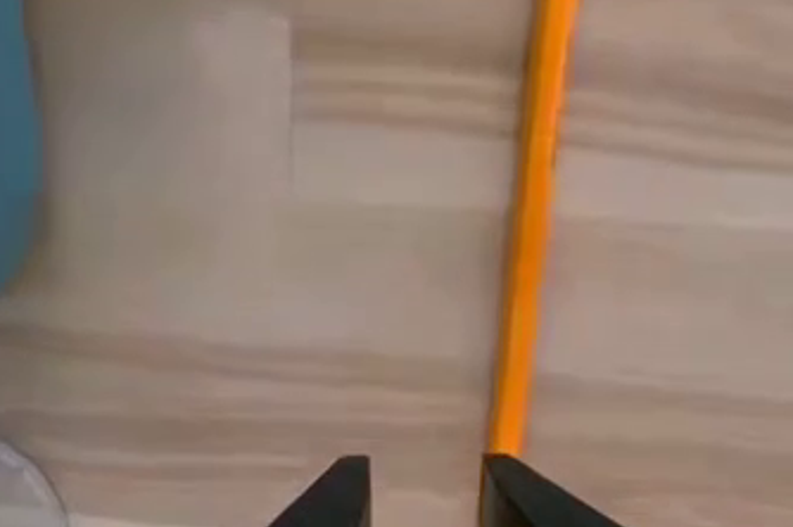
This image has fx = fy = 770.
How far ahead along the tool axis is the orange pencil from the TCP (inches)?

~2.9 inches

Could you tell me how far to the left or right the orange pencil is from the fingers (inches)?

right: 1.1 inches

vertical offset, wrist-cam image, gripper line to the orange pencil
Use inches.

up: 2.6 inches

